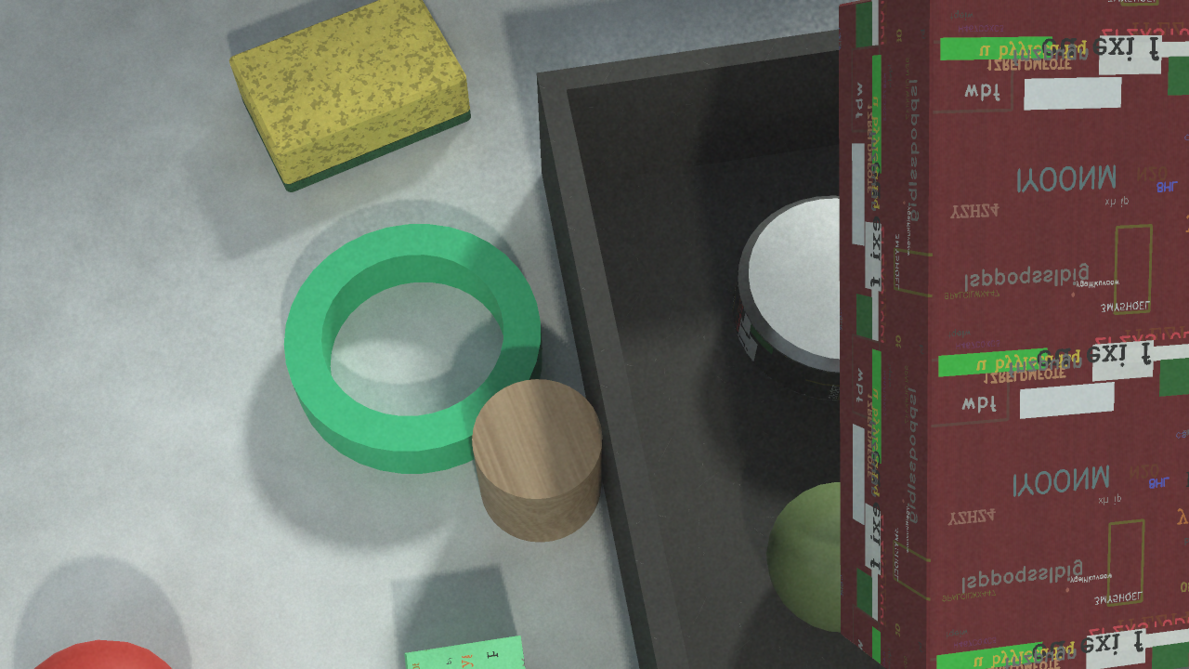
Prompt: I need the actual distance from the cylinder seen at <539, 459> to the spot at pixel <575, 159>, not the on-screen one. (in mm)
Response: Somewhere around 123 millimeters.

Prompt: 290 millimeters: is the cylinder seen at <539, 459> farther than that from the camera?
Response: yes

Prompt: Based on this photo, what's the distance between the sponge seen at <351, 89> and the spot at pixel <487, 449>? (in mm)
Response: Around 194 millimeters, point to point.

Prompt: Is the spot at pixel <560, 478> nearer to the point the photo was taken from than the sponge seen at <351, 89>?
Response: yes

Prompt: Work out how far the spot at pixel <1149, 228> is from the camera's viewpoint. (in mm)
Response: About 421 millimeters from the camera.

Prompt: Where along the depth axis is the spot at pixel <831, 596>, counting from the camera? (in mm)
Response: 541 millimeters from the camera.

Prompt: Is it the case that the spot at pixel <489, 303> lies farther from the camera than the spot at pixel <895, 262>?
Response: yes

